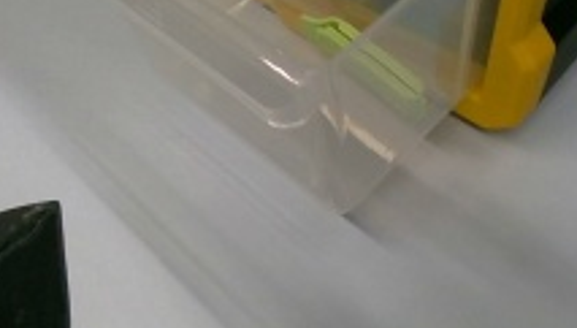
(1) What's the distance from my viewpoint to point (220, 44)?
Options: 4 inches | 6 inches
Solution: 6 inches
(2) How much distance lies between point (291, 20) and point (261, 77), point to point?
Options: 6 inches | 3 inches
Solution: 6 inches
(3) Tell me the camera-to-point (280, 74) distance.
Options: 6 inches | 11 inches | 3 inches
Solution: 6 inches
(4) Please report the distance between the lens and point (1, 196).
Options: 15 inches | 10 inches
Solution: 10 inches
